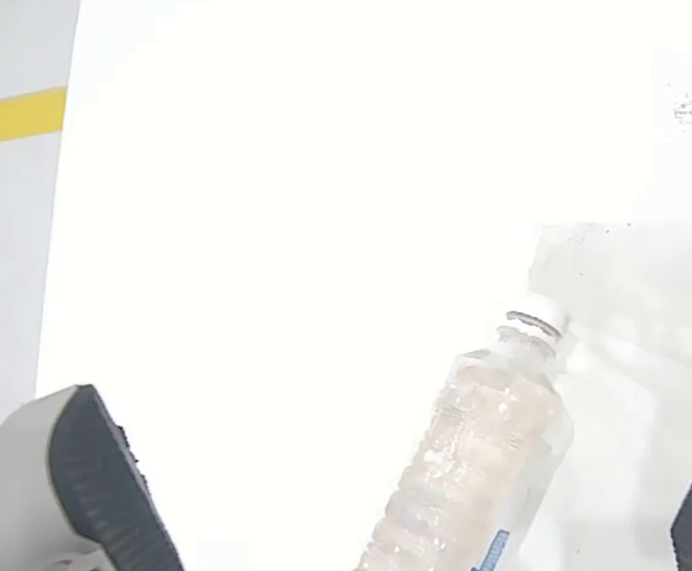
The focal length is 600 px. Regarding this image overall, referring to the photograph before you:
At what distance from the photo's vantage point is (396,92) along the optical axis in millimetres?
390

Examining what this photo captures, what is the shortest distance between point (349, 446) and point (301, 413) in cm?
3.5

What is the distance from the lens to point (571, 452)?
292 mm

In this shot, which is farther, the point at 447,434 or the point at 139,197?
the point at 139,197

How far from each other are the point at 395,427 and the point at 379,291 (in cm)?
8.0

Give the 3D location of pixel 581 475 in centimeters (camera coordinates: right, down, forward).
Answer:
(12.2, 9.6, 28.6)

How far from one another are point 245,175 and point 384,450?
0.196m

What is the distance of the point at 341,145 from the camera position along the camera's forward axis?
38.9 centimetres

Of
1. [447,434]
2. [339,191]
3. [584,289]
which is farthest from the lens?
[339,191]

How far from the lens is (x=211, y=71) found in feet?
1.429

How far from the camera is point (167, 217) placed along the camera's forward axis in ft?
1.341

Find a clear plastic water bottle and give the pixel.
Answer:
[461, 520]

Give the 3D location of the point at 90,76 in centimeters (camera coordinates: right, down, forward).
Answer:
(-17.8, -14.4, 46.4)

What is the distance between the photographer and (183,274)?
392mm

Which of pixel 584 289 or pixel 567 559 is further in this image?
pixel 584 289

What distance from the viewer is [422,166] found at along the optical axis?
1.210 feet

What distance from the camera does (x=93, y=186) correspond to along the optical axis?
43.4 centimetres

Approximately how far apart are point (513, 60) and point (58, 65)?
123.1 cm
